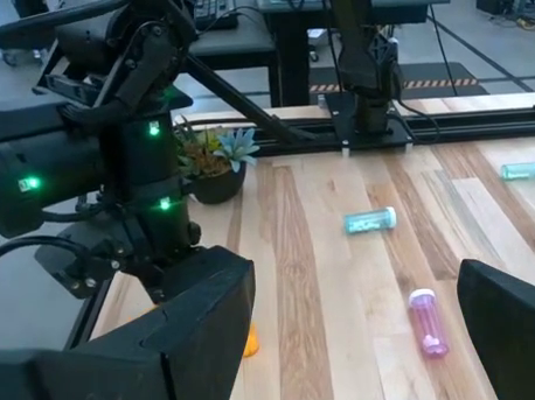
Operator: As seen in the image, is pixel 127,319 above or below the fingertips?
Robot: Below.
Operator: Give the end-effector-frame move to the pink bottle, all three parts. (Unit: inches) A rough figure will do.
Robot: 4 inches right, 6 inches down, 9 inches forward.
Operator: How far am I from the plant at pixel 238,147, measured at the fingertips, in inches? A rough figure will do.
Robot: 16 inches.
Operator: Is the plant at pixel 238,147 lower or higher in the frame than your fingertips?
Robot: Higher.
